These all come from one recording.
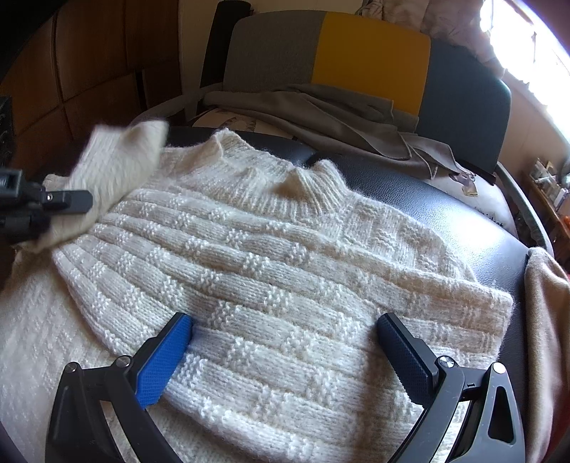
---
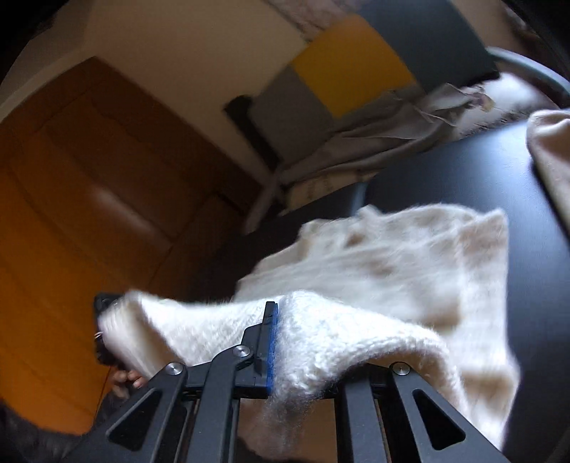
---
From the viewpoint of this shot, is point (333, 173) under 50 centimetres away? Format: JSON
{"answer": false}
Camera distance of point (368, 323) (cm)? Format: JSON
{"answer_cm": 8.0}
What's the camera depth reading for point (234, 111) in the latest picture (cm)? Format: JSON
{"answer_cm": 103.9}
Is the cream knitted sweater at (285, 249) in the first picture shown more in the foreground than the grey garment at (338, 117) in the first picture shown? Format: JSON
{"answer": true}
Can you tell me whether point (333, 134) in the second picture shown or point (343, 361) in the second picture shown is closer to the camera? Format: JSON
{"answer": "point (343, 361) in the second picture shown"}
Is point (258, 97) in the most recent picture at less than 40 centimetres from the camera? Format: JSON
{"answer": false}
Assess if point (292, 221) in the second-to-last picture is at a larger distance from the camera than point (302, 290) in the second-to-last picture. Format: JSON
{"answer": true}
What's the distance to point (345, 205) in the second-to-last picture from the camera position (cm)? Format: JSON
{"answer_cm": 16.6}
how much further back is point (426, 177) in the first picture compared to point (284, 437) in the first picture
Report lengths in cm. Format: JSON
{"answer_cm": 35.5}
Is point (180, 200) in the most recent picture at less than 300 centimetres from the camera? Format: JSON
{"answer": true}
